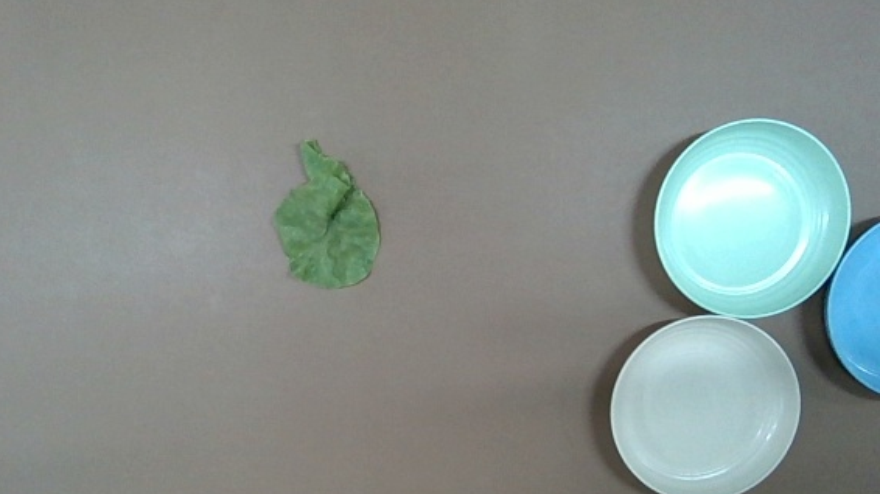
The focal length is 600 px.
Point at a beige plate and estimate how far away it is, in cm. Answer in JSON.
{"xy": [705, 407], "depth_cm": 63.9}
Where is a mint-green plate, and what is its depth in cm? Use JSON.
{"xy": [751, 219], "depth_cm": 61.8}
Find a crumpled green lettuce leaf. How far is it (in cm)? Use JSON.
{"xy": [330, 229], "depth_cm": 61.5}
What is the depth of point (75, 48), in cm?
59.9
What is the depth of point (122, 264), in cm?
62.2
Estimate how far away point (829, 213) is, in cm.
60.6
